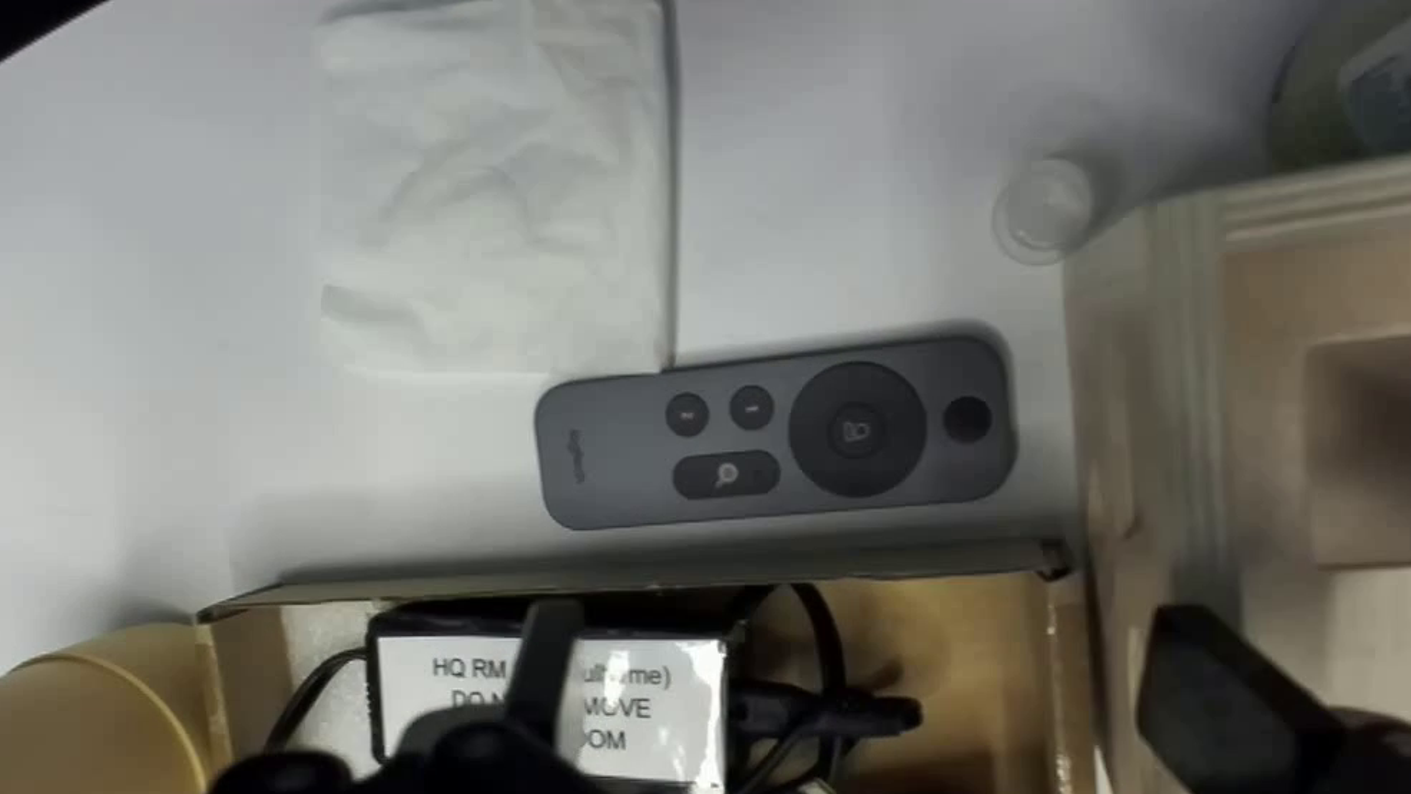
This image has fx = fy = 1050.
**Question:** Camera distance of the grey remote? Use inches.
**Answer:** 12.2 in

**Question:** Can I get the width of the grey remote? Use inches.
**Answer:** 1.9 in

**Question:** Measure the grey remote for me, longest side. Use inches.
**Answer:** 5.5 in

